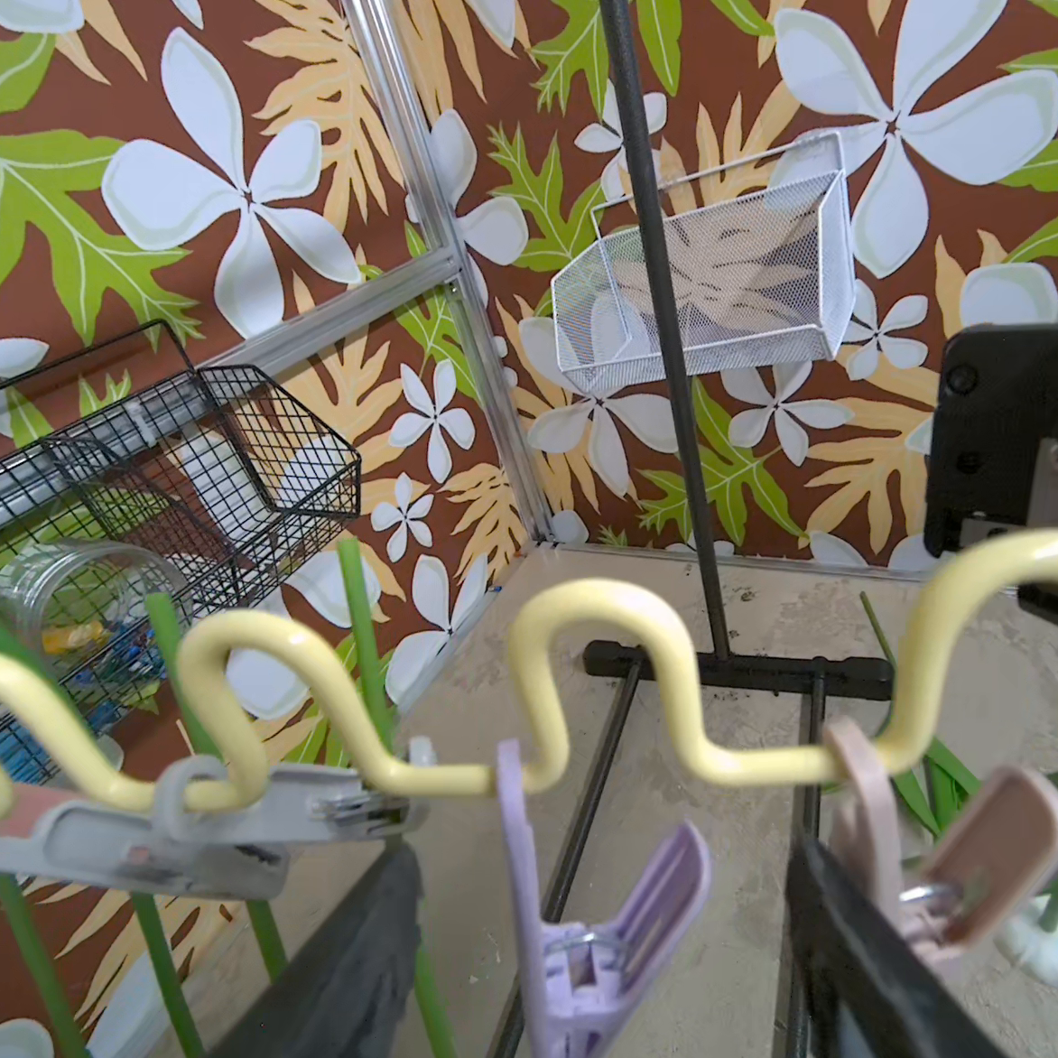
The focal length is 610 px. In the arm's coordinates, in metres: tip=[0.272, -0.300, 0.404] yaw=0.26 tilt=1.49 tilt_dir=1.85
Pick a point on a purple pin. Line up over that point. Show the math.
Purple pin: at (596, 939)
Spot straight below the gripper: (622, 905)
Gap right in the picture ≈ -0.002 m
Gap up in the picture ≈ -0.008 m
Picture right, in the arm's axes = (cos(yaw), sin(yaw)) = (cos(0.26), sin(0.26)) = (0.966, 0.257)
Picture up, in the arm's axes = (-sin(yaw), cos(yaw)) = (-0.257, 0.966)
Move = gap right × picture right + gap up × picture up = -0.002 × (0.966, 0.257) + (-0.008) × (-0.257, 0.966) = (0.000, -0.008) m
New position = tip + move = (0.272, -0.300) + (0.000, -0.008) = (0.272, -0.308) m
Distance to move = √(0.000² + (-0.008)²) = 0.008 m
Lined up before moving (within 0.02 m)? 0.008 < 0.02, so yes
